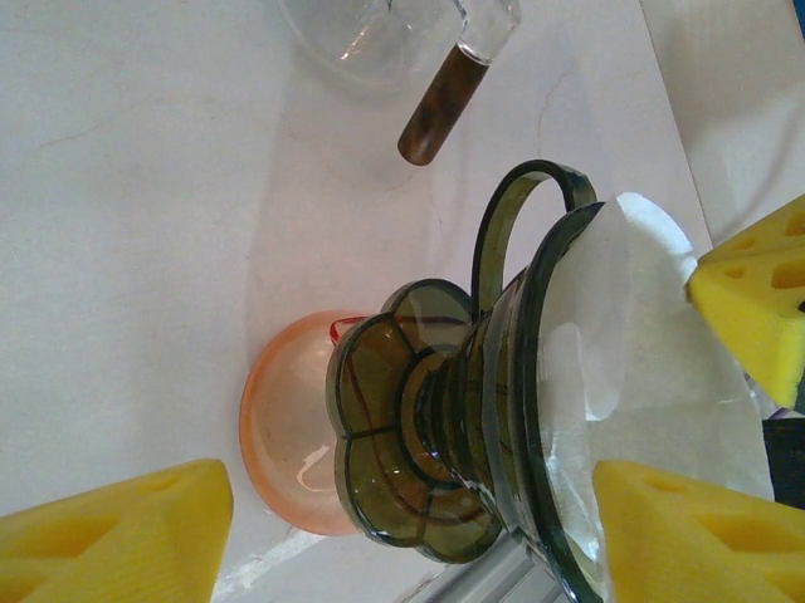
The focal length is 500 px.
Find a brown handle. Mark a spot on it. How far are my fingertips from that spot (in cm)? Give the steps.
Where the fingertips would meet: at (411, 484), depth: about 9.4 cm
Brown handle: at (457, 81), depth: about 23.8 cm
Forward = object depth - fingertip depth = 23.8 - 9.4 = 14.4 cm
Right of the fingertips: about 2.5 cm
Down from the fingertips: about -14.1 cm
Straight-line distance = sqrt(forward^2 + right^2 + down^2) = sqrt(14.4^2 + 2.5^2 + (-14.1)^2) = 20.3 cm
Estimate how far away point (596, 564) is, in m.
0.090
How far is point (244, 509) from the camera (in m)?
0.214
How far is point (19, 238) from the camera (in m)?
0.183
